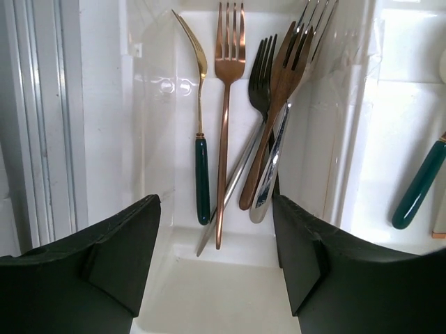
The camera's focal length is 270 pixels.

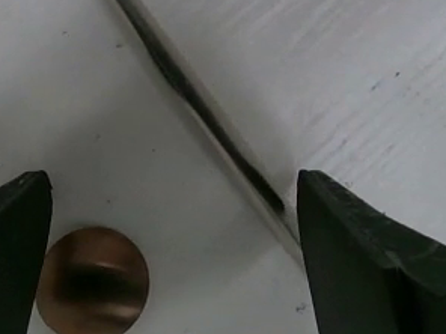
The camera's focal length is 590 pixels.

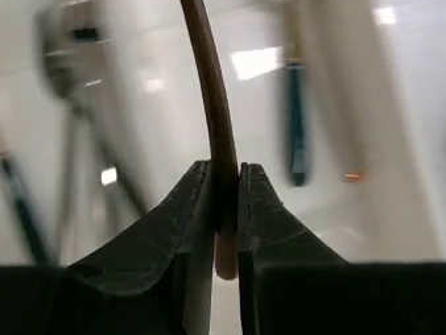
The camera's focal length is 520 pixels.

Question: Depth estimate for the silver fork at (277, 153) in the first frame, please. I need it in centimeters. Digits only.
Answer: 23.8

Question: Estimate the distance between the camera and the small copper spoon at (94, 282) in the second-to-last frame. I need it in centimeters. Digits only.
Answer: 15.4

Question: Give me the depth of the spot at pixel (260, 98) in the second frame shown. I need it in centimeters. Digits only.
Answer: 15.0

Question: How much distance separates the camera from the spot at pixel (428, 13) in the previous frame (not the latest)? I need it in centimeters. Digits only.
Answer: 14.9

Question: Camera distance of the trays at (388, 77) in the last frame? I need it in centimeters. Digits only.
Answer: 27.5

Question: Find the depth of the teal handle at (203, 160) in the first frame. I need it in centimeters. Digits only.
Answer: 25.1

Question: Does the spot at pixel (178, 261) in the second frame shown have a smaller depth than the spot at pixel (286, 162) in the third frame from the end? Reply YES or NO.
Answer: YES

